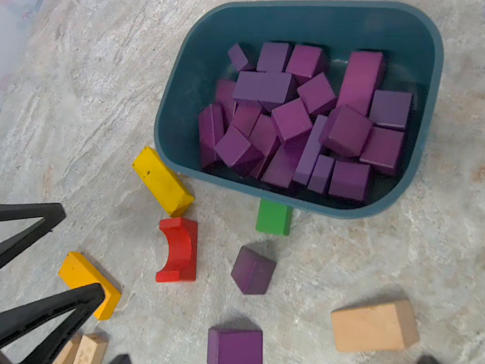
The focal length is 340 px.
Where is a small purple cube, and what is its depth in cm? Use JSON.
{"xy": [254, 269], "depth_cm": 30.6}
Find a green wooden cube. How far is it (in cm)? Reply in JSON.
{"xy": [274, 214], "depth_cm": 32.1}
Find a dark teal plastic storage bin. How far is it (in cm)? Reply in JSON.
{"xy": [345, 26], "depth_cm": 28.9}
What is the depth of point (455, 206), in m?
0.275
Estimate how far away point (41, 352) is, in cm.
22.6
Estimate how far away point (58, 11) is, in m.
0.603
